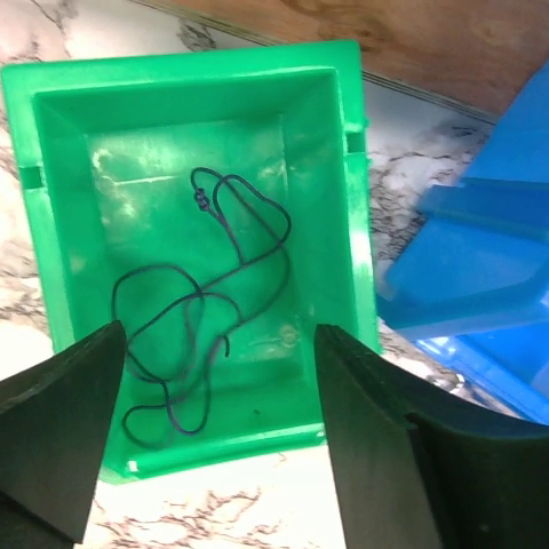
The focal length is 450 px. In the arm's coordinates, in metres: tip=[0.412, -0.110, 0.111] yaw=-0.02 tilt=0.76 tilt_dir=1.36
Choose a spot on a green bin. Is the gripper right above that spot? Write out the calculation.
Green bin: at (110, 134)
Going straight down, the gripper lands at: (200, 293)
Gap right in the image ≈ -0.043 m
Gap up in the image ≈ 0.079 m
Image right, in the arm's axes = (cos(yaw), sin(yaw)) = (cos(-0.02), sin(-0.02)) = (1.000, -0.020)
Image up, in the arm's axes = (-sin(yaw), cos(yaw)) = (0.020, 1.000)
Move = gap right × image right + gap up × image up = -0.043 × (1.000, -0.020) + 0.079 × (0.020, 1.000) = (-0.041, 0.080) m
Target = tip + move = (0.412, -0.110) + (-0.041, 0.080) = (0.371, -0.030) m
Distance to move = √((-0.041)² + 0.080²) = 0.090 m
Lined up (within 0.02 m)? 0.090 ≥ 0.02, so no
